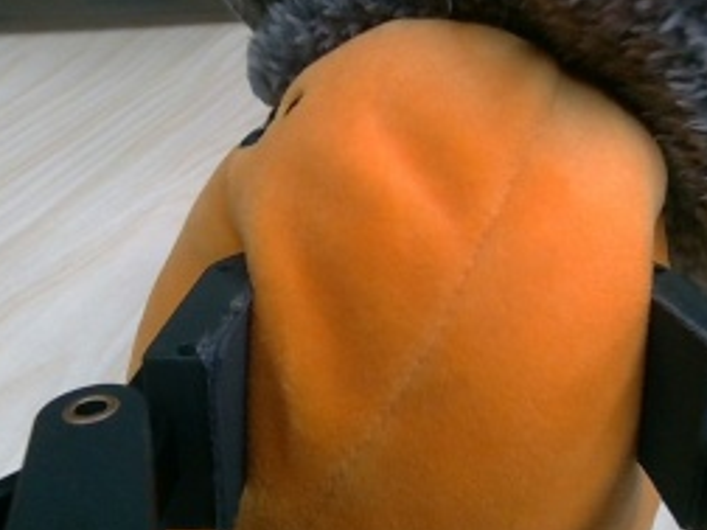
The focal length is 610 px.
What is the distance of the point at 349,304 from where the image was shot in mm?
78

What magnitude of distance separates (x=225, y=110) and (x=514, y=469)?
0.821ft

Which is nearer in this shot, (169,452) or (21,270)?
(169,452)

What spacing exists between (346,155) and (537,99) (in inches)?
1.04

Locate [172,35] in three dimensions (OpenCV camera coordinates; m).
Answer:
(-0.096, -0.123, 0.325)

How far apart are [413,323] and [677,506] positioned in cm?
4.1

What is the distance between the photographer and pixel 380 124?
8.0cm

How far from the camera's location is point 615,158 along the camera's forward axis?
0.258ft

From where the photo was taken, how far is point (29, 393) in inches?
7.68

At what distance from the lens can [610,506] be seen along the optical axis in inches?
3.19

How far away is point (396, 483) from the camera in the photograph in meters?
0.075

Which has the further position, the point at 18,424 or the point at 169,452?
the point at 18,424

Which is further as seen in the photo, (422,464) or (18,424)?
(18,424)

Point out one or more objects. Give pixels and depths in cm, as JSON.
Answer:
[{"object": "orange plush ball", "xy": [444, 265], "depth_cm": 7.5}, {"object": "cloth", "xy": [568, 12], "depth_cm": 9.2}]

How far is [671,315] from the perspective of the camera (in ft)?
0.256

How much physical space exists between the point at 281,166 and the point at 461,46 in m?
0.030

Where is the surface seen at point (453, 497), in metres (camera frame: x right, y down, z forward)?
(0.012, 0.028, 0.074)

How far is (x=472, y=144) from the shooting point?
0.254 ft
